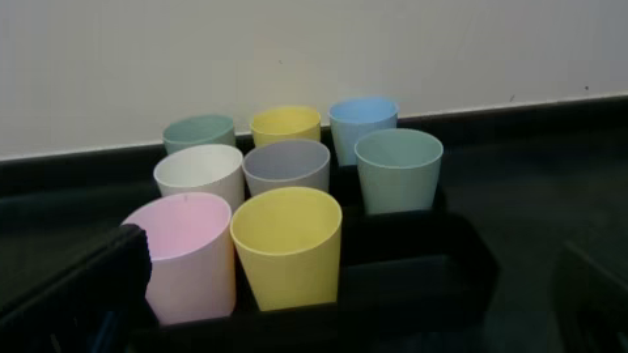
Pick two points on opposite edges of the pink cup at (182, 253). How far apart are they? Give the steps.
Real size: about 9.3 cm
Edges: (174, 194), (192, 320)
Size in pixels = sqrt((192 - 174)^2 + (320 - 194)^2) = 127 px
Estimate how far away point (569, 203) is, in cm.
43.3
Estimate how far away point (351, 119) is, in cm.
49.9
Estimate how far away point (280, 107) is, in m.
0.493
